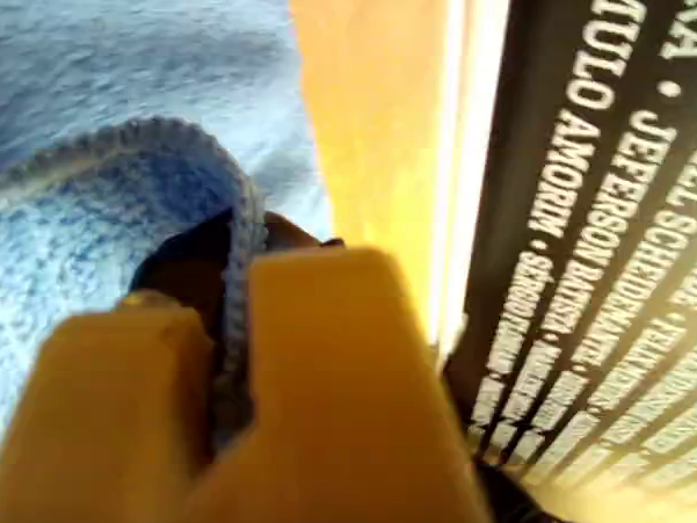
* **measured depth of the spot at 551,37:** 0.386 m
* **measured depth of the spot at 646,37:** 0.357 m
* **measured depth of the spot at 601,91:** 0.403 m
* **measured depth of the spot at 667,73:** 0.370 m
* **measured depth of the spot at 638,66:** 0.375 m
* **measured depth of the spot at 605,49:** 0.376 m
* **the spot at 660,133 z distance from camera:** 0.409 m
* **the spot at 660,133 to the spot at 551,37 dist:** 0.100 m
